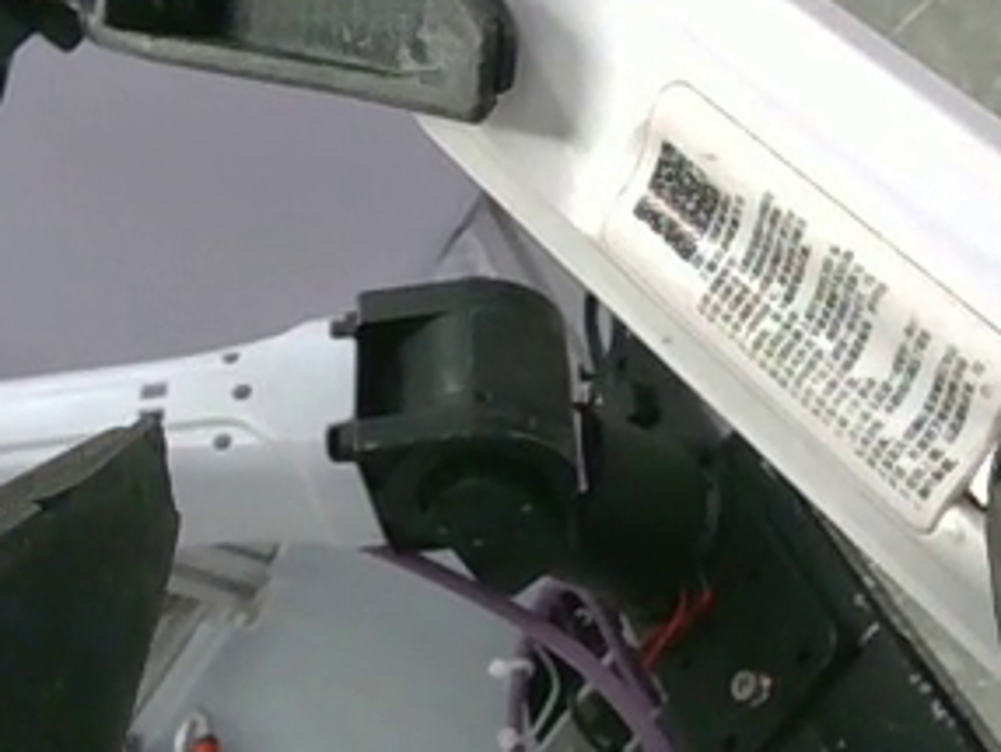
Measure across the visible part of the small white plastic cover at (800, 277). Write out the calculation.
Actual span ≈ 4.6 cm
Opposite edges: (712, 404), (939, 80)
Span in pixels = √((939 − 712)² + (404 − 80)²) = 396 px
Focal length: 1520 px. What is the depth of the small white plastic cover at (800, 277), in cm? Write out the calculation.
Distance = focal length × actual span ÷ span in pixels = 1520 × 4.6 ÷ 396 = 17.7 cm
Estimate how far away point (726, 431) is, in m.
0.582
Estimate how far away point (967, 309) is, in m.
0.154
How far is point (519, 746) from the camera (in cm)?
59.4
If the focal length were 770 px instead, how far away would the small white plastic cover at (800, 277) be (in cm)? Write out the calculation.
Distance = focal length × actual span ÷ span in pixels = 770 × 4.6 ÷ 396 = 8.9 cm
